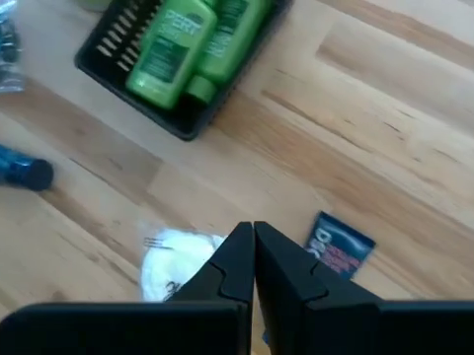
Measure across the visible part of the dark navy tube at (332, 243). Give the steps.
Actual span: about 4.3 cm
Endpoints: (311, 230), (363, 262)
Span in pixels = sqrt((363 - 311)^2 + (262 - 230)^2) = 61 px
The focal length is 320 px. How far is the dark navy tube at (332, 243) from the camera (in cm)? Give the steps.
Depth = focal length * actual span / span in pixels = 320 * 4.3 / 61 = 22.6 cm
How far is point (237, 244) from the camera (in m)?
0.084
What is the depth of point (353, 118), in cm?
24.6
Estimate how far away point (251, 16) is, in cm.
22.7
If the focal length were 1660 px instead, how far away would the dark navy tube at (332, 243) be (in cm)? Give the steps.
Depth = focal length * actual span / span in pixels = 1660 * 4.3 / 61 = 117.0 cm
